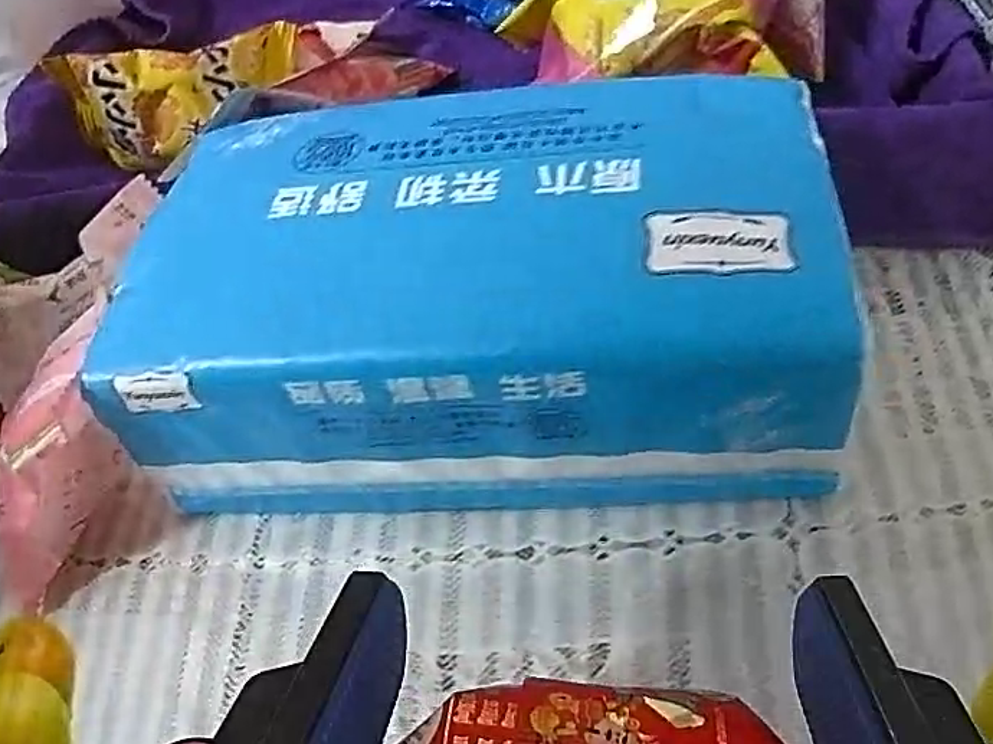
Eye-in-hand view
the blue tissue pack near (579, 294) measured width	92 mm
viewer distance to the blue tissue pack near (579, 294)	155 mm
